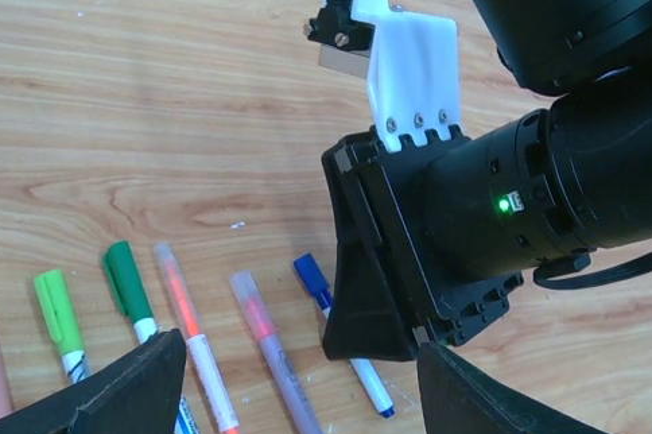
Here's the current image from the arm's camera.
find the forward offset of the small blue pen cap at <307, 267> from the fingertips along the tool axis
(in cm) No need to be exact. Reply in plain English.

The along-axis distance from the fingertips to the small blue pen cap at <307, 267> works out to 13 cm.

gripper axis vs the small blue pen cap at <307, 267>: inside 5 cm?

no

